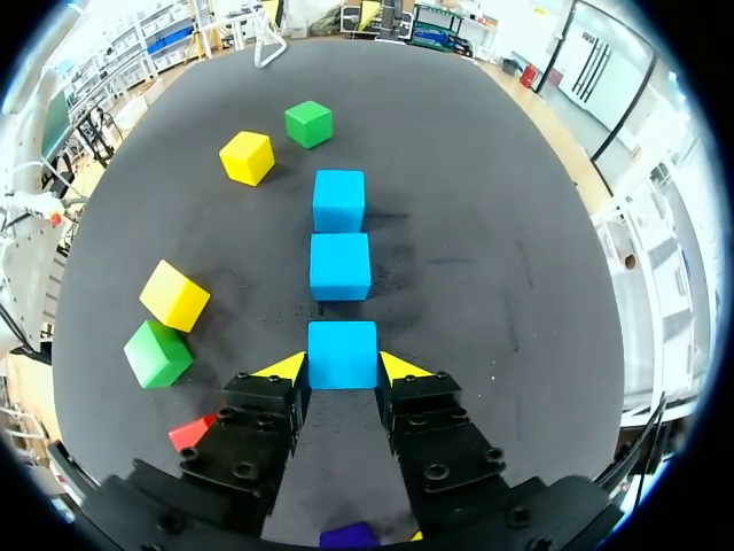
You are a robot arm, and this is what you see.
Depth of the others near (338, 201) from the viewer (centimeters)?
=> 13 centimeters
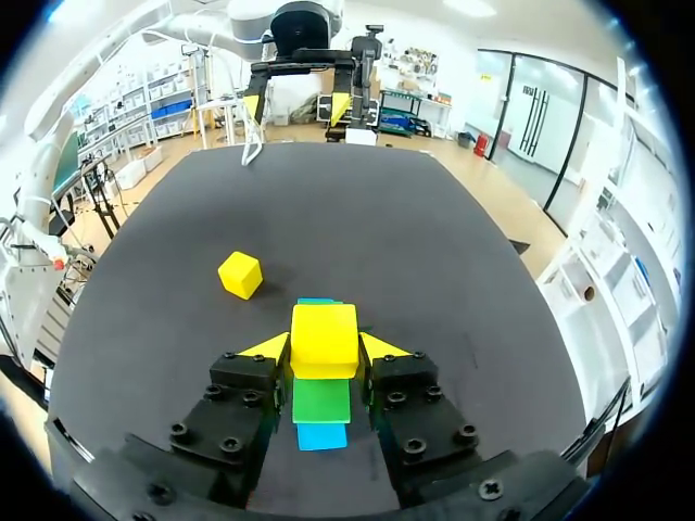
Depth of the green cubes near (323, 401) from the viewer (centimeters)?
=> 10 centimeters
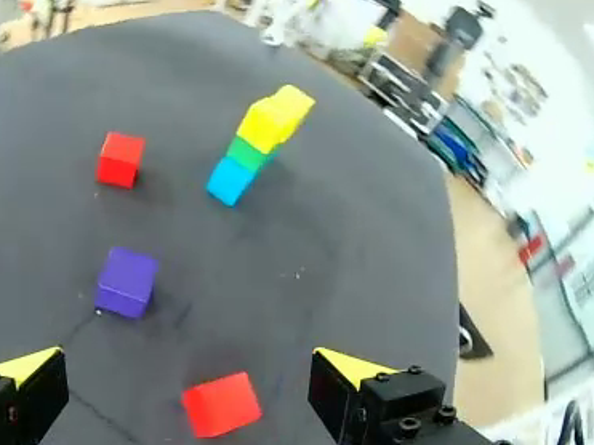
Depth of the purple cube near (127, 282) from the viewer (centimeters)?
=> 17 centimeters
